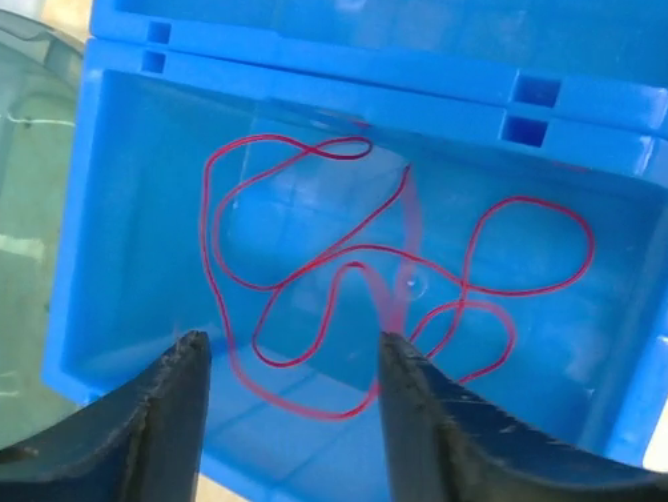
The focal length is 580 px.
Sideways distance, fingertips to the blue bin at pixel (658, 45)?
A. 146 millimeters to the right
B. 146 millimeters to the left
A

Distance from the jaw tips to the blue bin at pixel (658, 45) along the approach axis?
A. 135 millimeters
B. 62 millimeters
A

